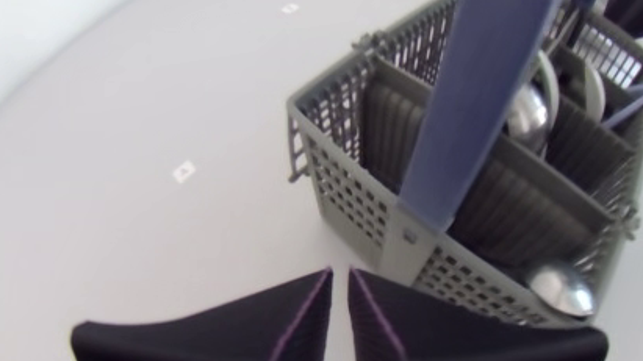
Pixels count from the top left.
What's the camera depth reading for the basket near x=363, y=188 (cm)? 15.8 cm.
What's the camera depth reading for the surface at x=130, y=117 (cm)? 32.1 cm.
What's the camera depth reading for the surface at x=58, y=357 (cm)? 20.4 cm.
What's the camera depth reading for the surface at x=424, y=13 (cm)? 18.3 cm.
